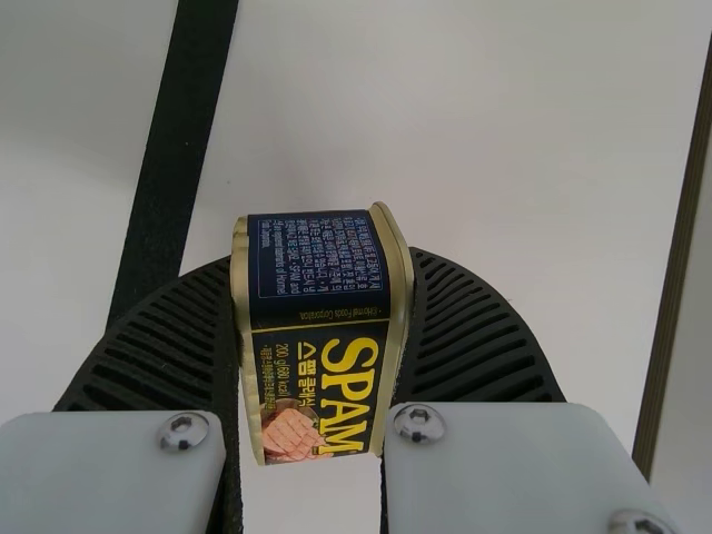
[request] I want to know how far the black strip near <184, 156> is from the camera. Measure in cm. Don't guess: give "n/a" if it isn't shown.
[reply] 19.0
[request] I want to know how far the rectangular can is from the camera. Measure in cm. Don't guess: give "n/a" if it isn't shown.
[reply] 10.7
